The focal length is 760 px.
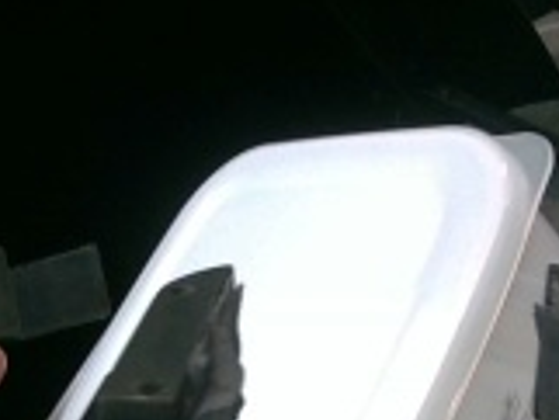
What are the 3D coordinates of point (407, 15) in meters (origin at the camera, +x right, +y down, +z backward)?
(0.253, -0.375, -1.497)

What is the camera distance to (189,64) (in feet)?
4.311

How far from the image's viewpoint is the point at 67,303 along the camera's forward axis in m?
0.253

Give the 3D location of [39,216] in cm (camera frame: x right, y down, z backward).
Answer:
(-36.3, 1.3, -118.1)

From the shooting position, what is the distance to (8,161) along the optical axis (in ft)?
3.775

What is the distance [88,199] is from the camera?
48.28 inches

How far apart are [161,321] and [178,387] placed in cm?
1.8

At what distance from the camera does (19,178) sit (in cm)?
116.1

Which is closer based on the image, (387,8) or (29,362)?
(29,362)

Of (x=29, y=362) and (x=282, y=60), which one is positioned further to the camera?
(x=282, y=60)

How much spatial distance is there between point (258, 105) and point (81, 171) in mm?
352

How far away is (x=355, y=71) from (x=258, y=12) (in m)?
0.241

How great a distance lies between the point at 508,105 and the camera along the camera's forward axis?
160.6 cm

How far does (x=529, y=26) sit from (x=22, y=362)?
1.057m

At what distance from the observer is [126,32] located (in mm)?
1246

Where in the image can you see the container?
[373,390]

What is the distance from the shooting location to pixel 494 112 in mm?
1582
